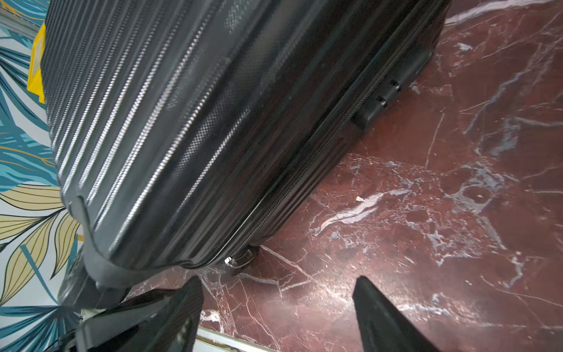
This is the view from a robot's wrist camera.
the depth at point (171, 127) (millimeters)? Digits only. 98
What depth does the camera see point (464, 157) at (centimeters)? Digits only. 21.1
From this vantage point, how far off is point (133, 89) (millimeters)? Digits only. 114
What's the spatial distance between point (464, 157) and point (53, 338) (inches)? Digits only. 40.0
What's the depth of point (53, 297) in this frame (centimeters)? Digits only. 57.1
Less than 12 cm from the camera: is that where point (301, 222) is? no
